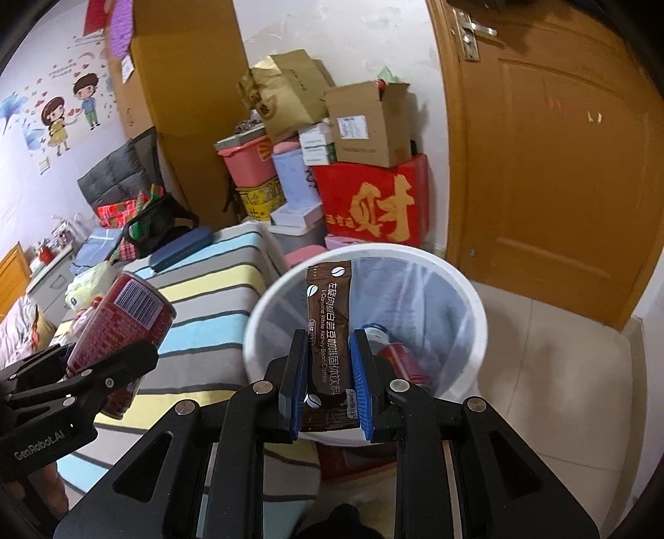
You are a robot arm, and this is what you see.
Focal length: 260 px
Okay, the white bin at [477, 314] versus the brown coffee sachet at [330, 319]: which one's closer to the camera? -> The brown coffee sachet
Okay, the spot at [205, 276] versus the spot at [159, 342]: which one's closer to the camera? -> The spot at [159, 342]
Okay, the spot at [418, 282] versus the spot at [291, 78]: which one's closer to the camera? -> The spot at [418, 282]
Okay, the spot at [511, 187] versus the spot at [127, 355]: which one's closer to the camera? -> The spot at [127, 355]
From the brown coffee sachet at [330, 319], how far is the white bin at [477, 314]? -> 15.9 centimeters
